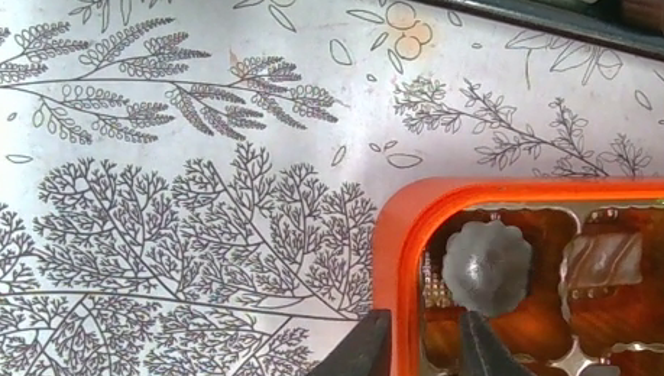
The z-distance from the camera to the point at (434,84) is 0.202 m.
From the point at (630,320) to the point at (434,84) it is 0.099 m.
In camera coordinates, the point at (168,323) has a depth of 0.201 m.
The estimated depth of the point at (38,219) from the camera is 0.197 m.
